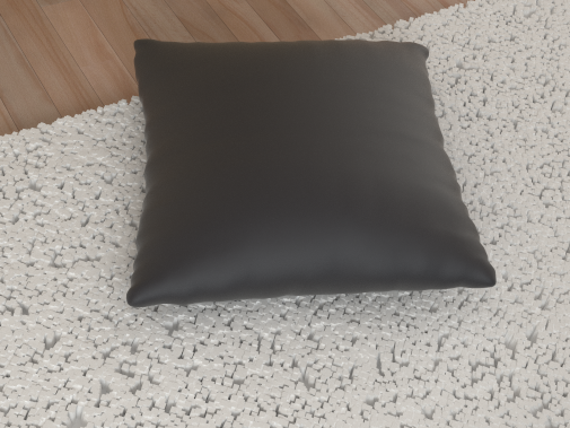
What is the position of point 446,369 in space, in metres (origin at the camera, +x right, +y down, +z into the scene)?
(0.25, 0.24, 1.59)

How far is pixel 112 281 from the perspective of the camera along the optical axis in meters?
1.62

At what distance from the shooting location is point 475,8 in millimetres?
2245

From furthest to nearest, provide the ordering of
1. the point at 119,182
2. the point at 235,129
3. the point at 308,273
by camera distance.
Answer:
the point at 119,182, the point at 235,129, the point at 308,273

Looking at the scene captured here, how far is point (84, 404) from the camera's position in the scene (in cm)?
147

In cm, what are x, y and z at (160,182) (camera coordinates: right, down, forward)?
(-20, -5, 164)

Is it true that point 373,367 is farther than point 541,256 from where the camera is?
No

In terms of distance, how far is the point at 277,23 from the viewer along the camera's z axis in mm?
2174

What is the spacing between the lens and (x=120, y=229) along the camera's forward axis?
5.55 ft

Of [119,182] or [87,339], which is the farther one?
[119,182]

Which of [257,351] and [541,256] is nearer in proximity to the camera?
[257,351]

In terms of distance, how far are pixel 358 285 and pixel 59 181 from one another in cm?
56

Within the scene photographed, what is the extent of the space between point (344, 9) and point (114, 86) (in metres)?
0.58

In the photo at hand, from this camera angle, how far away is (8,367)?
1496 millimetres

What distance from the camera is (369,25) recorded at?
2.21 m

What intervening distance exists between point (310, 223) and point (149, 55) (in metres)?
0.52

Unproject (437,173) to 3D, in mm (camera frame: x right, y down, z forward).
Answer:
(253, -68, 1647)

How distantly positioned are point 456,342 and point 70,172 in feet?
2.38

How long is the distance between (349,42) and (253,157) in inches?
14.9

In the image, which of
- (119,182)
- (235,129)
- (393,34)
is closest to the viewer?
(235,129)

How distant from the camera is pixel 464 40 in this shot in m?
2.16

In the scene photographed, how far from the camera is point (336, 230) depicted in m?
1.55

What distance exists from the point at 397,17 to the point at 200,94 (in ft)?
2.29
